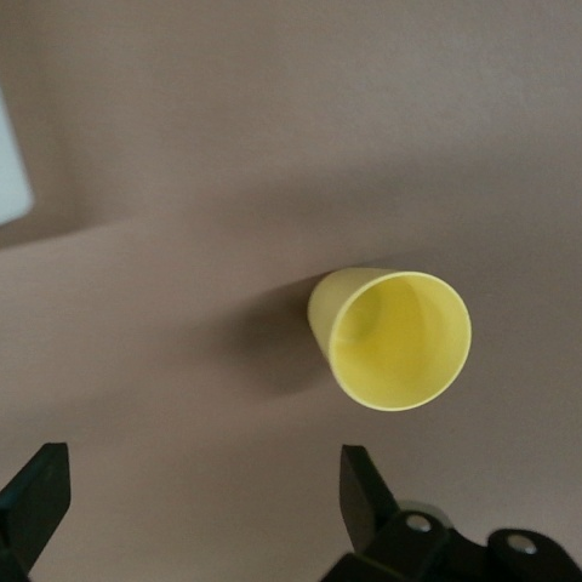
The approach depth from the fingertips to the cup near (391, 330) is about 13.5cm.
The lateral and vertical move bringing the gripper in line with the cup near (391, 330) is 10.9cm right and 2.9cm up.
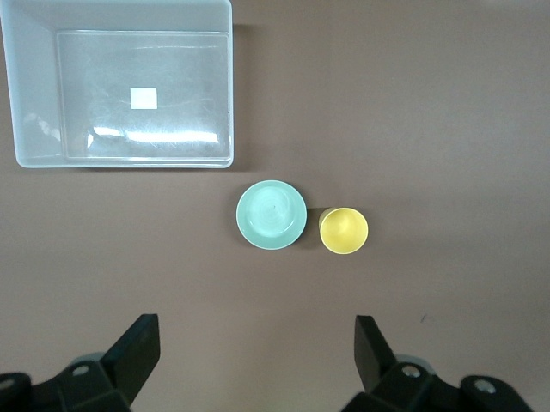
The approach depth from the fingertips to the cup near (342, 225) is about 41.4cm.
